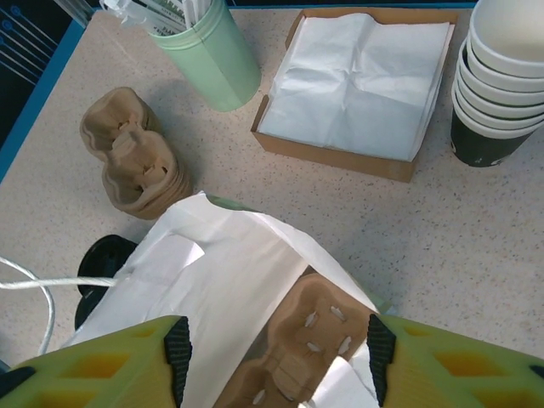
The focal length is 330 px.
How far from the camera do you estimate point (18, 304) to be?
55.2cm

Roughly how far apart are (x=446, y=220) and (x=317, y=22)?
1.059 ft

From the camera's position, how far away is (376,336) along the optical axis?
8.5 cm

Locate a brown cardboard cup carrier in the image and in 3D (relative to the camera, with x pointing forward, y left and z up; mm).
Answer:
(327, 339), at (378, -62, -151)

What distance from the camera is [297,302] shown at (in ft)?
1.20

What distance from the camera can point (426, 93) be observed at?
1.291ft

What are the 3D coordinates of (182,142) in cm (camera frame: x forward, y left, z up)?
(54.8, 15.0, 10.7)

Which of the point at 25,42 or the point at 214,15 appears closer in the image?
the point at 214,15

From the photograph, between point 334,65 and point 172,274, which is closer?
point 172,274

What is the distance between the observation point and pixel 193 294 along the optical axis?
0.24m

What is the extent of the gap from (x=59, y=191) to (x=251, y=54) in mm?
428

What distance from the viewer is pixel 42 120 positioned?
2.277 ft

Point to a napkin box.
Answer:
(356, 76)

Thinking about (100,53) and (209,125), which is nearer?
(209,125)

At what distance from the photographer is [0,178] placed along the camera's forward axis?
27.08 inches

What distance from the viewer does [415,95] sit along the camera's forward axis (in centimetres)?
39.8

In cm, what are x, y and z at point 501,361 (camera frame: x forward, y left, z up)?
(6.3, -4.4, -3.0)

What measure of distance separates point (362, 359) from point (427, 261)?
0.25m

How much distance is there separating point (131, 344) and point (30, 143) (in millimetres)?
790
